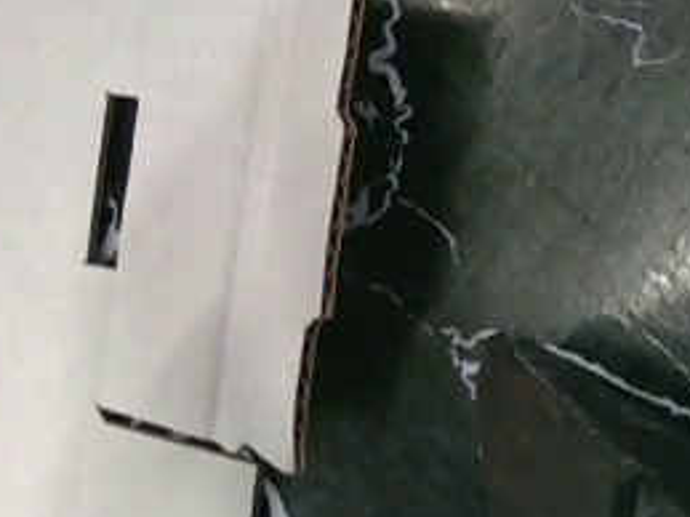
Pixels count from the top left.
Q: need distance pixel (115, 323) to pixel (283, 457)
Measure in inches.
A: 2 inches.
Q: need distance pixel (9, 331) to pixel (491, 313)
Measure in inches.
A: 4 inches.
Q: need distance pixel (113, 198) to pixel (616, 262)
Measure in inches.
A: 4 inches.
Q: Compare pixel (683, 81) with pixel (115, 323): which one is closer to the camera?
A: Pixel (683, 81).
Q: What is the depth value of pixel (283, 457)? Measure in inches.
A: 6 inches.
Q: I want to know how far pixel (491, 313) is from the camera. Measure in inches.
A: 7 inches.
